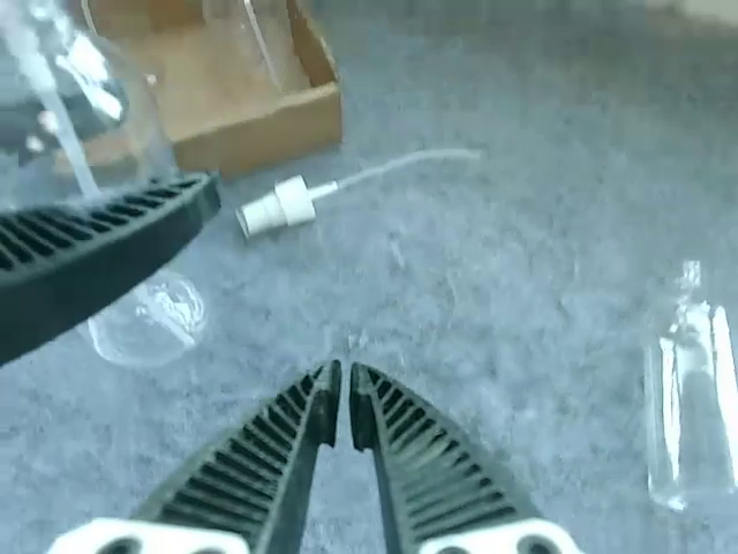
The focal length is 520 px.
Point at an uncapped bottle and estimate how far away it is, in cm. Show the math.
Location: (690, 398)
Edge pixels: (691, 261), (691, 506)
Apparent span = 506 - 261 = 245 px
Physical span ≈ 12.9 cm
Distance = focal length * physical span / apparent span = 520 * 12.9 / 245 = 27.4 cm
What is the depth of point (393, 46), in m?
0.378
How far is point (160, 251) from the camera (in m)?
0.114
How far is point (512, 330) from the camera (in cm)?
27.0
